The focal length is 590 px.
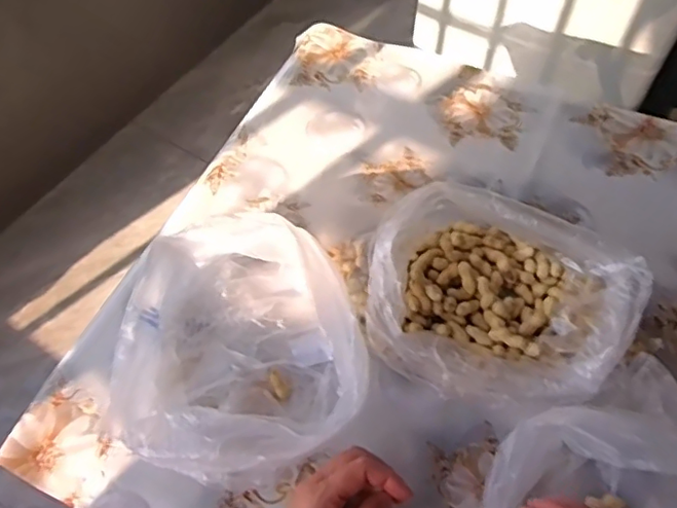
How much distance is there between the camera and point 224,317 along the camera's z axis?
0.554 metres

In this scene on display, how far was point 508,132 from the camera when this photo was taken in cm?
70.6

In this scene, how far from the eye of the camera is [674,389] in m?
0.499

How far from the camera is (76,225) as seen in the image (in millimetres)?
1319

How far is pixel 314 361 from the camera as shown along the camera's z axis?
534 mm

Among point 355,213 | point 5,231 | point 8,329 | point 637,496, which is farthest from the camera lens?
point 5,231

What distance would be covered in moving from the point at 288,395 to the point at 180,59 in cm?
121.0

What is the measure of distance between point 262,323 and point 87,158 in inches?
41.49

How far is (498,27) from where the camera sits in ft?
4.156

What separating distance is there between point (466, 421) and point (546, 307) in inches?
5.27

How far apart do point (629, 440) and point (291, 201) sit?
1.298ft

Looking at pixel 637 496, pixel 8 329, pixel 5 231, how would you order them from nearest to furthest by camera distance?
pixel 637 496
pixel 8 329
pixel 5 231

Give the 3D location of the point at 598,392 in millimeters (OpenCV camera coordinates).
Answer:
(209, 111, 480)

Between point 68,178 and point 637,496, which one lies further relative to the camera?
point 68,178

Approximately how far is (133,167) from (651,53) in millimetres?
1131

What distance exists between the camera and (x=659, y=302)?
58.0 centimetres

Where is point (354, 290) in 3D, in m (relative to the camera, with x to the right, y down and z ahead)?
(0.015, 0.035, 0.558)

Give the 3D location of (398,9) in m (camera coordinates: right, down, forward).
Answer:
(0.175, -0.722, 1.764)

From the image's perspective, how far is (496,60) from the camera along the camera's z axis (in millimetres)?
1293

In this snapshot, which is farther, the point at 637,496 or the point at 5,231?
the point at 5,231

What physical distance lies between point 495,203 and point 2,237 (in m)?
1.189

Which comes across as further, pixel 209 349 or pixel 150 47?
pixel 150 47

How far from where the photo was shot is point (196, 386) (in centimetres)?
49.3
